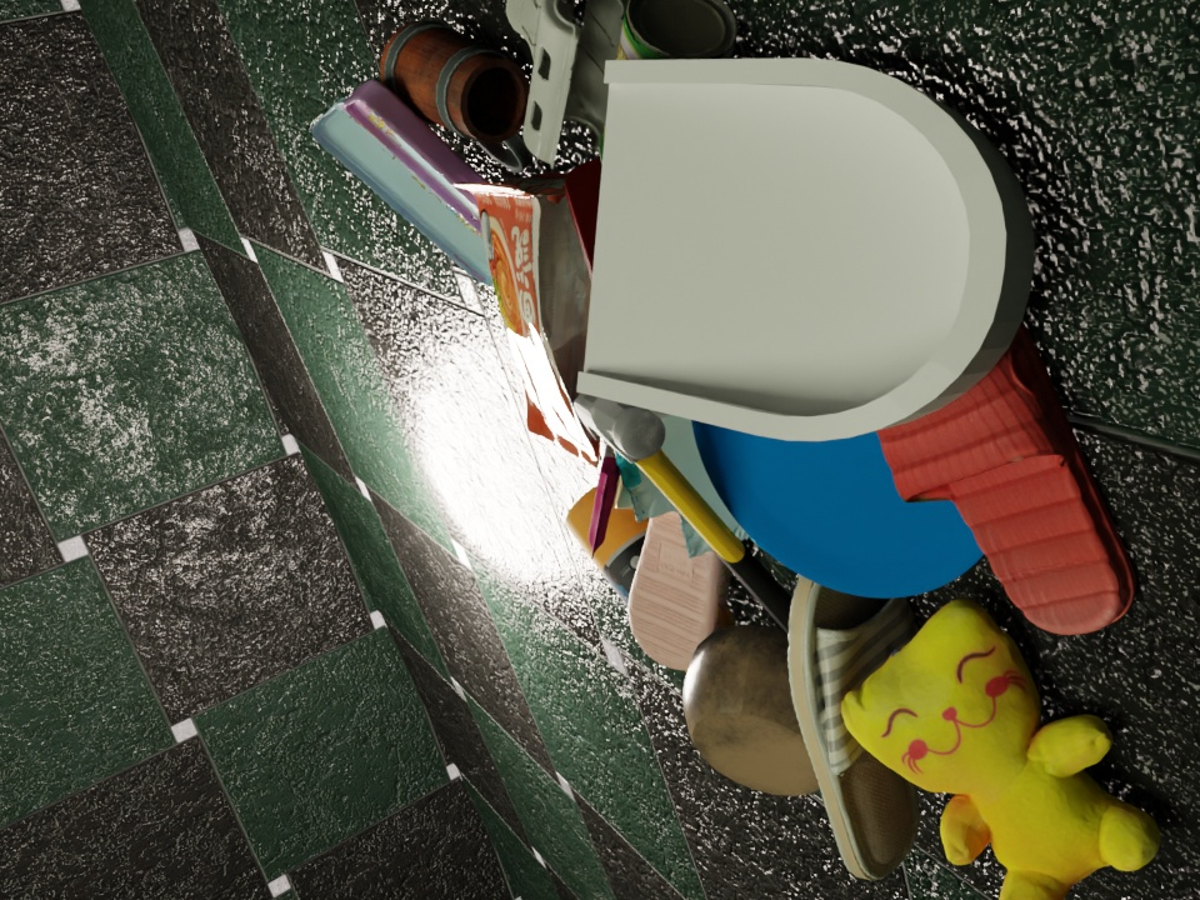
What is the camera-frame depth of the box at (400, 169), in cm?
101.2
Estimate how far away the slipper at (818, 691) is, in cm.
83.2
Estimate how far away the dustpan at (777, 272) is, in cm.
59.7
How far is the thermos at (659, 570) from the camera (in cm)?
110.6
